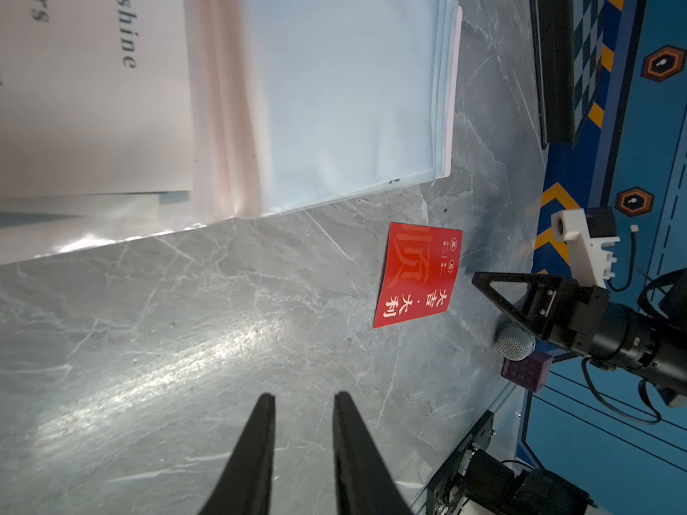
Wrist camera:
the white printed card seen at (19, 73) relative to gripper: 0.09 meters to the left, 0.09 meters up and 0.05 meters forward
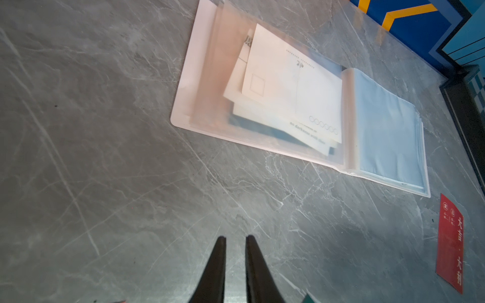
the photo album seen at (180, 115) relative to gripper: 0.05 meters to the left, 0.04 meters up and 0.10 meters forward
